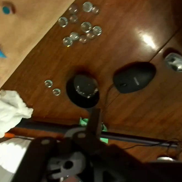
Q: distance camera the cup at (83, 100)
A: 52.6 cm
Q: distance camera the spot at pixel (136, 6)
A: 41.3 cm
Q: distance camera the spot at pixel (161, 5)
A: 40.2 cm
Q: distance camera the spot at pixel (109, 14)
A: 43.0 cm
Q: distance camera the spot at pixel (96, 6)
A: 42.7 cm
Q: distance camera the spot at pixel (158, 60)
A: 45.7 cm
